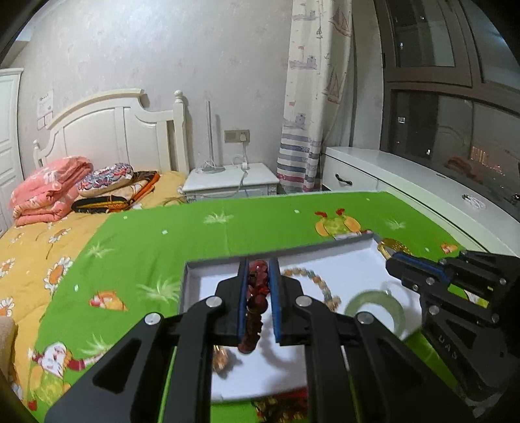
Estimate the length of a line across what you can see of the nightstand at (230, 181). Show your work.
True size ≈ 52.6 cm
Endpoints: (183, 186), (277, 178)
Size in pixels = √((277 - 183)² + (186 - 178)²) = 94 px
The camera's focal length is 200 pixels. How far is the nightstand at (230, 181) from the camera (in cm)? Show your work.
Depth = focal length × true size / size in pixels = 200 × 52.6 / 94 = 111.9 cm
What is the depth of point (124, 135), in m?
1.089
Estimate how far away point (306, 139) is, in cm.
103.2
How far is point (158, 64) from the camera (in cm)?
95.5
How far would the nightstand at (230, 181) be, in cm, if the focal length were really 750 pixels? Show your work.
Depth = focal length × true size / size in pixels = 750 × 52.6 / 94 = 419.7 cm
